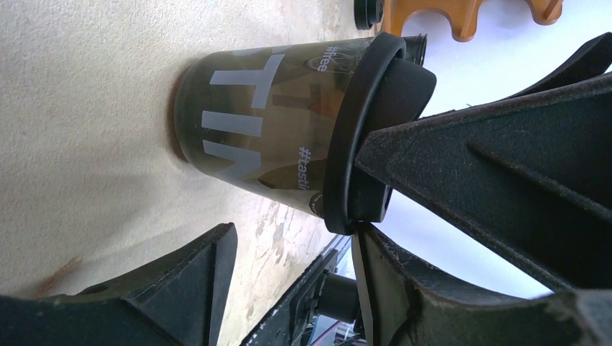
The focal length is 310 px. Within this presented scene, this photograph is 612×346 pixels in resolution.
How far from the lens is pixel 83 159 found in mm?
116

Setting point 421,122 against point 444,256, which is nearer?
point 421,122

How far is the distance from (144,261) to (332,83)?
125 mm

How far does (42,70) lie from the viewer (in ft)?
0.323

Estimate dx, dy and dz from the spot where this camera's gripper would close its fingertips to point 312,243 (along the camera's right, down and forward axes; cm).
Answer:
(1.0, 7.0, 29.0)

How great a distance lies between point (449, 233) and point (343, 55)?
2.147 ft

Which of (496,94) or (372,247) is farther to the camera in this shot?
(496,94)

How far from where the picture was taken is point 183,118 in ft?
0.478

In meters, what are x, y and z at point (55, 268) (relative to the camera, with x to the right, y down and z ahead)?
(-0.094, 0.034, 0.113)

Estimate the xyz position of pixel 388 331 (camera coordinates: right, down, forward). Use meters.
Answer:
(0.024, 0.048, 0.095)

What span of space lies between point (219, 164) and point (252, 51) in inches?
2.18

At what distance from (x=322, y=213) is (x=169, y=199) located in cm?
8.6

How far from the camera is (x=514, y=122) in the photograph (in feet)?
0.290

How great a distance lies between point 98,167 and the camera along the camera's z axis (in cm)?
12.2

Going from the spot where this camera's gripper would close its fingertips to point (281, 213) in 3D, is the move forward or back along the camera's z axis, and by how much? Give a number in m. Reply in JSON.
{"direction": "forward", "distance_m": 0.161}

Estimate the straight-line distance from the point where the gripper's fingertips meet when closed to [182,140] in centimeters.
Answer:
7.0

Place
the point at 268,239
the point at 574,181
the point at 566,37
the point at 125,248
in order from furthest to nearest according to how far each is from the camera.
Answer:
the point at 566,37 → the point at 268,239 → the point at 125,248 → the point at 574,181

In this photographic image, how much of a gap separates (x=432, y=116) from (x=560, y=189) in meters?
0.040

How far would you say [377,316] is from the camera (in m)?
0.112

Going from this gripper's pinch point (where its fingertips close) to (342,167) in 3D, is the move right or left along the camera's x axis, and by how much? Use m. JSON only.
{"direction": "right", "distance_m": 0.019}

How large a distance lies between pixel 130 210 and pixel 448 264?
2.270 ft

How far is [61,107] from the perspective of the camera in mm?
105

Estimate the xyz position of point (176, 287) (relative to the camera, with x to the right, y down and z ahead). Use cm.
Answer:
(-3.6, 3.0, 8.3)

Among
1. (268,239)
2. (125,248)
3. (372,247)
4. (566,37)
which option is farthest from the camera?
(566,37)

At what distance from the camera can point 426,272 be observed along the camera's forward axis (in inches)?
3.41

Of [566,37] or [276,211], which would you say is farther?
[566,37]

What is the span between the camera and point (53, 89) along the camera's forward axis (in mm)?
102
